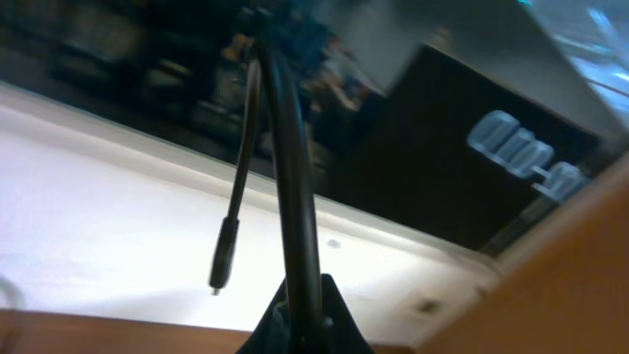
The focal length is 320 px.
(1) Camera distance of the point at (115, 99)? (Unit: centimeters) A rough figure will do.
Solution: From the lens, the point at (115, 99) is about 46cm away.
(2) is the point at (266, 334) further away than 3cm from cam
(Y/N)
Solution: Y
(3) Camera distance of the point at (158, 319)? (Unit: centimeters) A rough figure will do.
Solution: Seen from the camera, the point at (158, 319) lies at a depth of 64cm.
